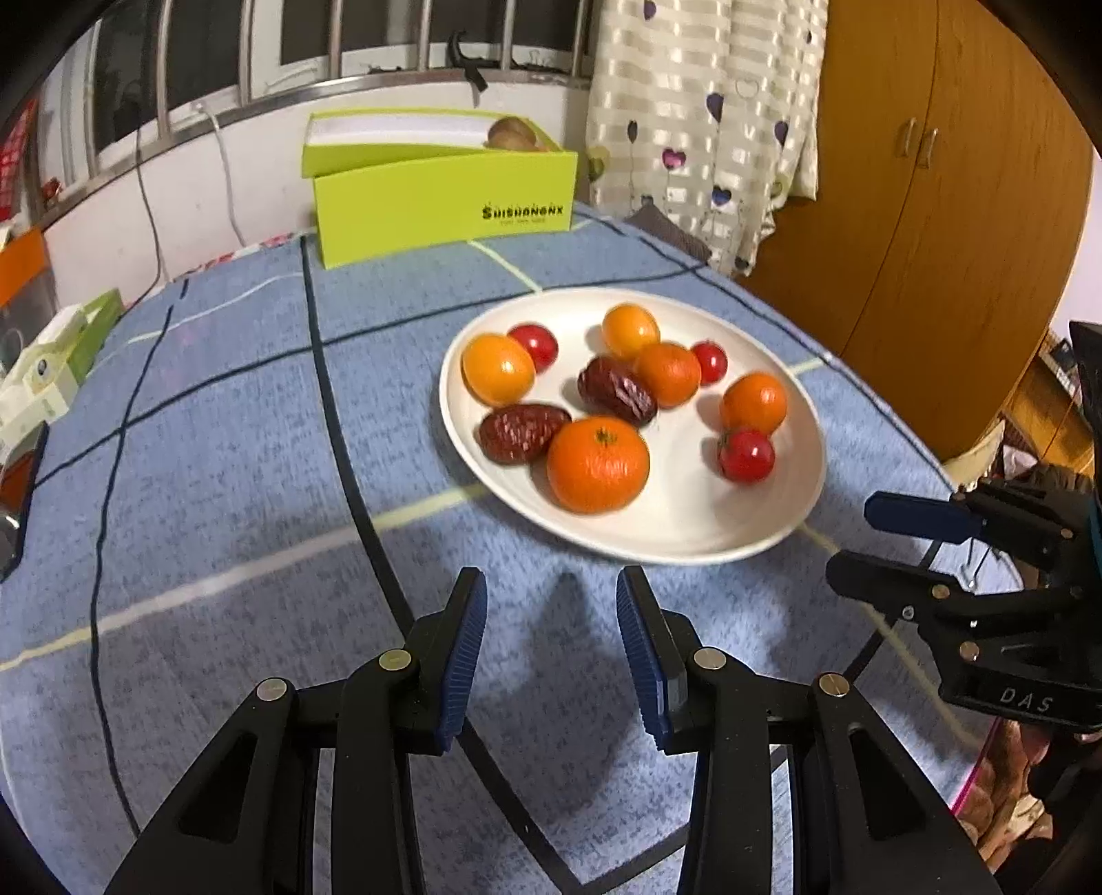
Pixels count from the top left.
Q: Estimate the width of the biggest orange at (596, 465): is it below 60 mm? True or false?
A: true
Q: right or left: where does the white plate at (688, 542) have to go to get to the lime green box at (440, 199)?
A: left
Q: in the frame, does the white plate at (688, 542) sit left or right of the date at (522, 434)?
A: right
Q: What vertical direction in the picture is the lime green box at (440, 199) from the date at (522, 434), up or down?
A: up
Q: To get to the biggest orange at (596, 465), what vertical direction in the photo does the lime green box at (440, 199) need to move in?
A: down
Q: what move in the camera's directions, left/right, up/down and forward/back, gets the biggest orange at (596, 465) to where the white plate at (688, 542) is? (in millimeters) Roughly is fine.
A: 38 to the right, 31 down, 10 forward
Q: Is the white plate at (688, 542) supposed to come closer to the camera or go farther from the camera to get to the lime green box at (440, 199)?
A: farther
